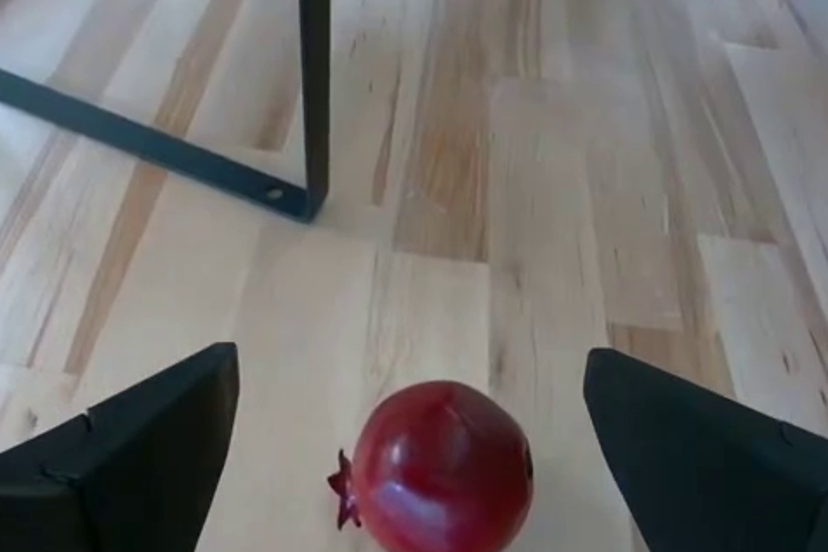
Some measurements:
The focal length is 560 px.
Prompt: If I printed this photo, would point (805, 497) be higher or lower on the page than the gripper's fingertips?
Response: lower

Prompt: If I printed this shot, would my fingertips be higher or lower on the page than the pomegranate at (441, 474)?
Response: higher

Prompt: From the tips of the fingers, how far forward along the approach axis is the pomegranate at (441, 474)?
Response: 0.6 in

